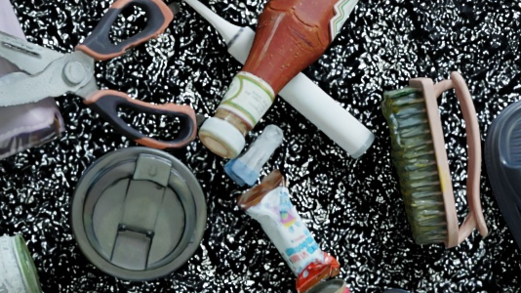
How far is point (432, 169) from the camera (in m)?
0.720
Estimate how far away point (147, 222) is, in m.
0.613
